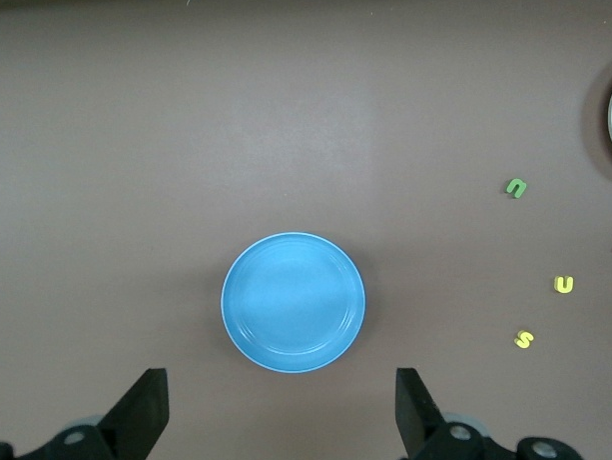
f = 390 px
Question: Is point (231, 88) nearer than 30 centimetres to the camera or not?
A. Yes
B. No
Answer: B

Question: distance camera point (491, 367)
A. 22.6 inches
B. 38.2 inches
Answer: A

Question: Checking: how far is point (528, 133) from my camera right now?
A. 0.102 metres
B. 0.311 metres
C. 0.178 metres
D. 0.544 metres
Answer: D

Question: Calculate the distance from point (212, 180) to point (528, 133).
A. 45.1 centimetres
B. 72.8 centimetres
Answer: A

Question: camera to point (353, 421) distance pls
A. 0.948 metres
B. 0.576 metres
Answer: B

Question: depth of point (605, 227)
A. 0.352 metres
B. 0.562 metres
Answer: B

